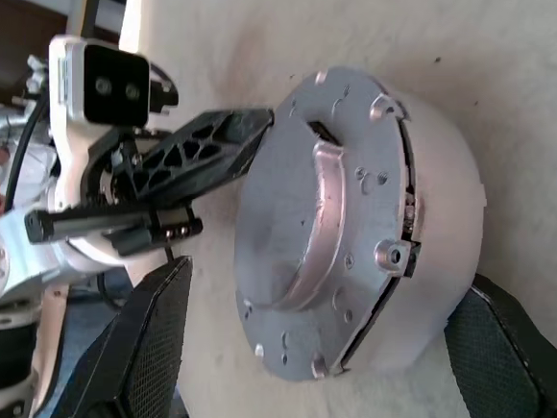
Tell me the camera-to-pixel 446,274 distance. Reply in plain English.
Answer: The estimated depth of pixel 446,274 from the camera is 7.8 cm.
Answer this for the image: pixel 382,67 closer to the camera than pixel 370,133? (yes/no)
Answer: no
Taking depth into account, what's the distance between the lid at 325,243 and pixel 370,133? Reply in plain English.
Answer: The distance separating the lid at 325,243 and pixel 370,133 is roughly 2.7 cm.
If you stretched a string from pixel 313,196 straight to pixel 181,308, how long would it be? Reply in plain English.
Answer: In the real scene, pixel 313,196 and pixel 181,308 are separated by 4.2 cm, point to point.
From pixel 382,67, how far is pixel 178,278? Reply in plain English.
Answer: The straight-line distance between pixel 382,67 and pixel 178,278 is 9.9 cm.
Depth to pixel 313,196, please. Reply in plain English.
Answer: The camera is separated from pixel 313,196 by 9.2 cm.
